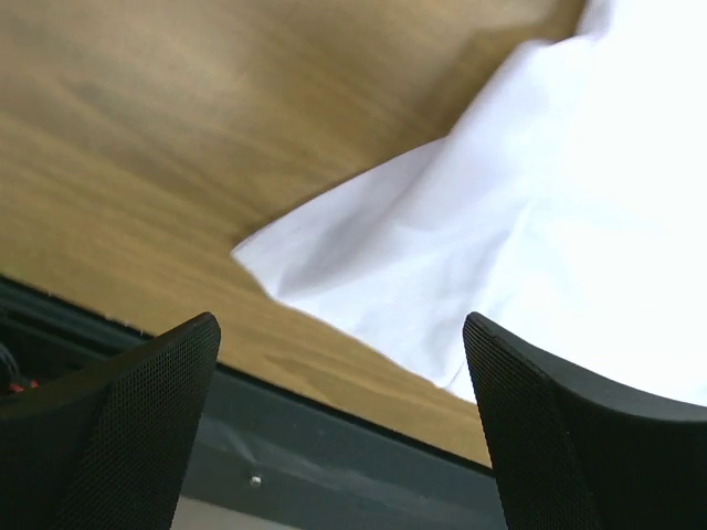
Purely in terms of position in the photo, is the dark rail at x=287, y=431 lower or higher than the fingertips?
lower
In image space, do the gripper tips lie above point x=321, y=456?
yes
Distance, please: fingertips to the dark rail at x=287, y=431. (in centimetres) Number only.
15.9
